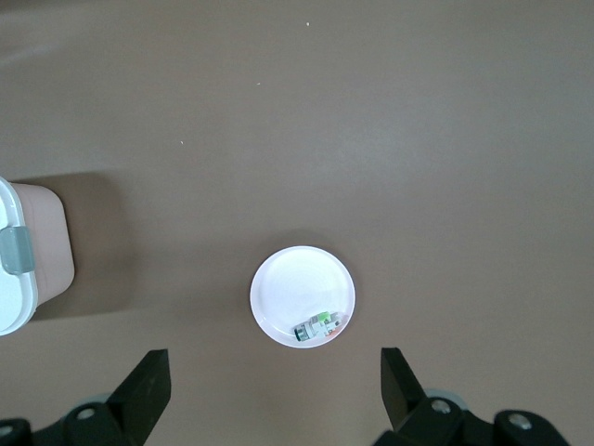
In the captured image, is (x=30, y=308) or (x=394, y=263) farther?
(x=394, y=263)

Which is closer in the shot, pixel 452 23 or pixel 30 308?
pixel 30 308

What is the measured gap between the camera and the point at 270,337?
2.154 feet

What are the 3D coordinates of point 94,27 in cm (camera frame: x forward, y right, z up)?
(60.9, -35.1, 33.7)

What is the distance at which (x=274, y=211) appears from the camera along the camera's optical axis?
63.3 centimetres

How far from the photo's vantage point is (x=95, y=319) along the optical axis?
66.0 centimetres

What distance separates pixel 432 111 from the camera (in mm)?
610

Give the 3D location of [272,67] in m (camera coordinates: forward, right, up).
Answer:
(0.608, -0.045, 0.267)

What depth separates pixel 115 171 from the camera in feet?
2.074

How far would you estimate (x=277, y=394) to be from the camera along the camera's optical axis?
66.7 cm

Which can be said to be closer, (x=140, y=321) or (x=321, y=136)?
(x=321, y=136)

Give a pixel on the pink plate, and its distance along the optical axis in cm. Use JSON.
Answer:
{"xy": [277, 278], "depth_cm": 64.1}

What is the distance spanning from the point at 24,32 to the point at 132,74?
0.196 metres

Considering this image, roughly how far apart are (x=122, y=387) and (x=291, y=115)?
21.84 inches

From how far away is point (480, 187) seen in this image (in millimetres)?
620

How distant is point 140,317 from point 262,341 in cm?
22.8

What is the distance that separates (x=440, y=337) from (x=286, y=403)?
0.309 metres

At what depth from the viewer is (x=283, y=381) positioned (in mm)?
664
